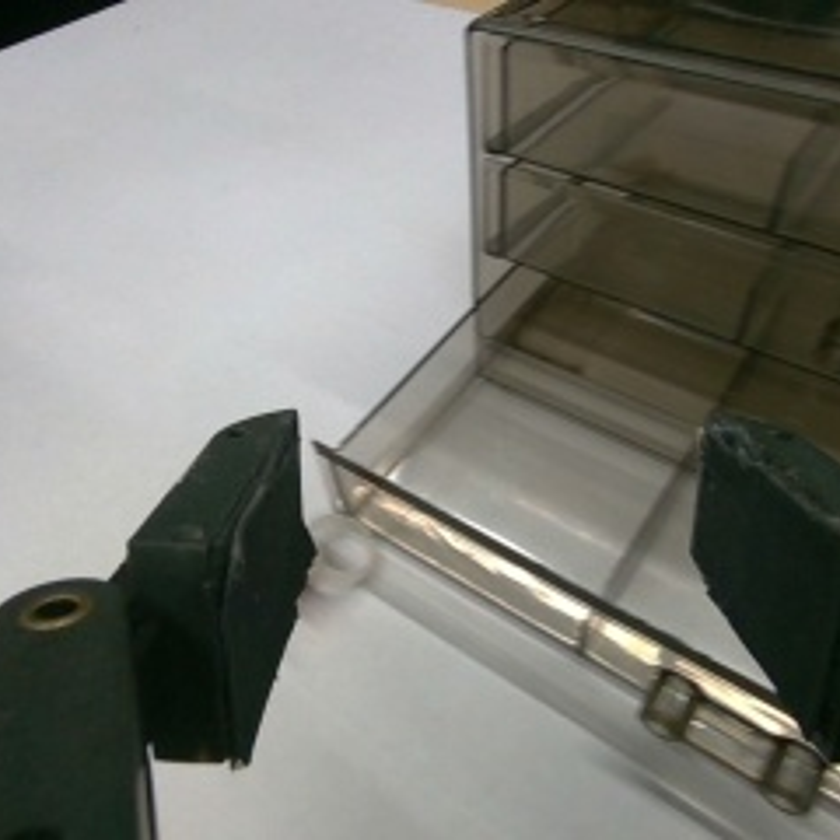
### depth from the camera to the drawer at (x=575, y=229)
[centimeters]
Around 20.4 cm.

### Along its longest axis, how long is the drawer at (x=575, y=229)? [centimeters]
7.6 cm.

